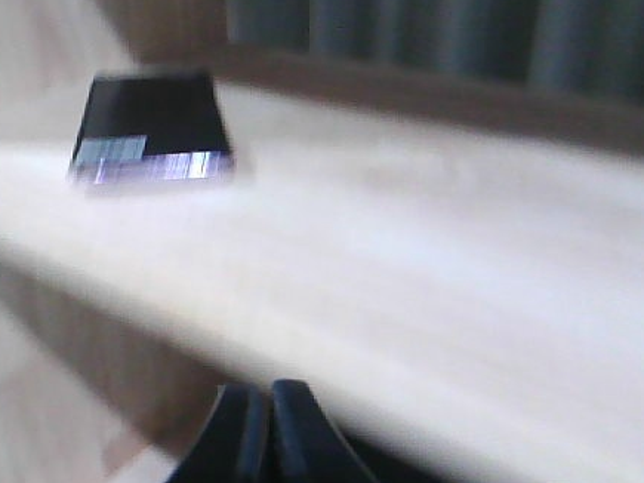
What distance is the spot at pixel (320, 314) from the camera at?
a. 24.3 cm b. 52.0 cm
a
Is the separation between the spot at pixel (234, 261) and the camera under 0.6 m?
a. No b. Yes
b
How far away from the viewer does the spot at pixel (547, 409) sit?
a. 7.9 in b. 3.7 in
a
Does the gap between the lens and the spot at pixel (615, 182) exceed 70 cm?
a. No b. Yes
a
